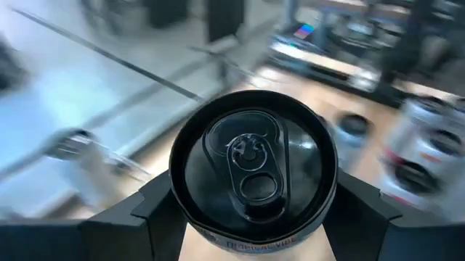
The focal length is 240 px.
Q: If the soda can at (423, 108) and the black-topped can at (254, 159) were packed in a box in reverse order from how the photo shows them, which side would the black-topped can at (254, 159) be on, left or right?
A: Right.
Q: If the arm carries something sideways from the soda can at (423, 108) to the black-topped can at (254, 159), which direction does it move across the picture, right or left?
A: Left.
